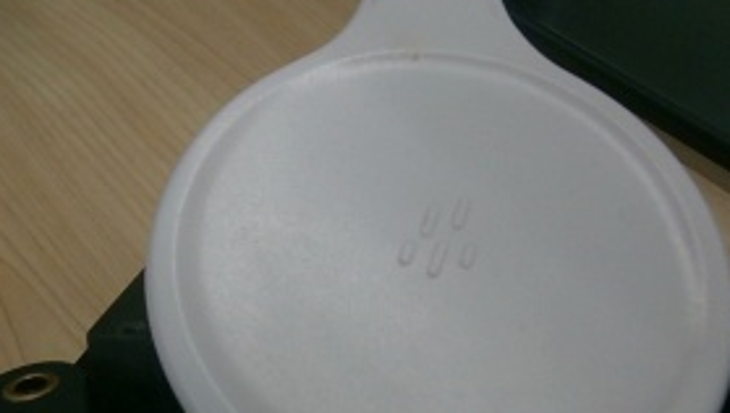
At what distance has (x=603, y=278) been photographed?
71mm

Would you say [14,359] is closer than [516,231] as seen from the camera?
No

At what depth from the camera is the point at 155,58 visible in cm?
26.5

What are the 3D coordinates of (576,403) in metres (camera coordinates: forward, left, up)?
(0.064, -0.024, -0.022)

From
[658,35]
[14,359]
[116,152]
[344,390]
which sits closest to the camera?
[344,390]

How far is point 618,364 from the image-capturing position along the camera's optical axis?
66mm

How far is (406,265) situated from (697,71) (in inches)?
9.70

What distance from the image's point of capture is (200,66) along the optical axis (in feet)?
0.865

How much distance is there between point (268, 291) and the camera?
69 mm

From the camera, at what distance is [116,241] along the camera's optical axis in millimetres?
210

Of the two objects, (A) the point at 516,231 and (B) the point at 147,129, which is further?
(B) the point at 147,129

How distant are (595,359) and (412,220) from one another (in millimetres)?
28

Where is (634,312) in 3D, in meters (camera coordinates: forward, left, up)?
(0.069, -0.033, -0.013)

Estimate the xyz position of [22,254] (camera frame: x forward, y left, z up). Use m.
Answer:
(0.205, 0.127, -0.018)

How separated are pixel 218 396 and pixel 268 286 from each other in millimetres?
14

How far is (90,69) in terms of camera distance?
0.260 m

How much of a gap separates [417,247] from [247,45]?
0.738ft

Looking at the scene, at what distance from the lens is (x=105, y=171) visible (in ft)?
0.747

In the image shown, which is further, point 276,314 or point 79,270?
point 79,270

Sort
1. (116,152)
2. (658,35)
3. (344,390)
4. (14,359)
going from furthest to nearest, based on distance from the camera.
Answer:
(658,35) > (116,152) > (14,359) > (344,390)

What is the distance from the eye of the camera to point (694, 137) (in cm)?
24.4

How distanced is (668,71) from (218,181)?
24.6 centimetres
